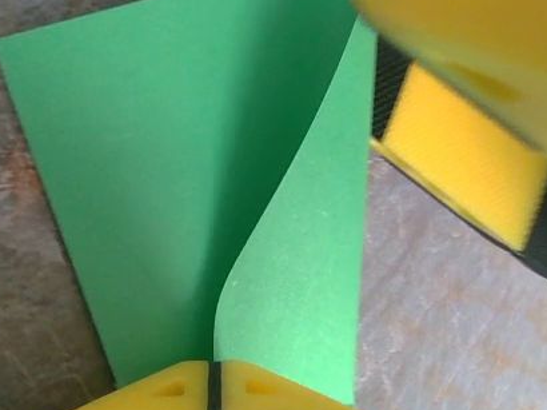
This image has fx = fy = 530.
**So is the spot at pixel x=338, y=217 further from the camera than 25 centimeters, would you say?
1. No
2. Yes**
1.

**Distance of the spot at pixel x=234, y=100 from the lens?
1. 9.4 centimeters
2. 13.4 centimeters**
1.

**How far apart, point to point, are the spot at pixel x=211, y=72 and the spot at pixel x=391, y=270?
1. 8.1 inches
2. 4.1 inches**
2.

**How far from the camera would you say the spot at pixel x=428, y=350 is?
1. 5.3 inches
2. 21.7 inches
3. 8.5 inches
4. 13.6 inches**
3.

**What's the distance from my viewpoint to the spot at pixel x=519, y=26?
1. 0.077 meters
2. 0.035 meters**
2.

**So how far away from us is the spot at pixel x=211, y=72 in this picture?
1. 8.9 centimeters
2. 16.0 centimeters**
1.

